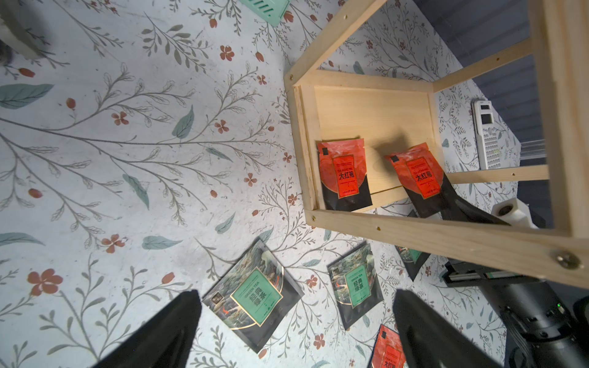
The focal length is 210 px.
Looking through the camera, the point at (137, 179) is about 19 centimeters away.
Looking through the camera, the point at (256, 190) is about 24 centimeters away.
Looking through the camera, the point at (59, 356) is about 16 centimeters away.
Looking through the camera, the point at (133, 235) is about 18 centimeters away.
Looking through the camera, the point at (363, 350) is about 30 centimeters away.
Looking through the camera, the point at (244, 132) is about 24 centimeters away.
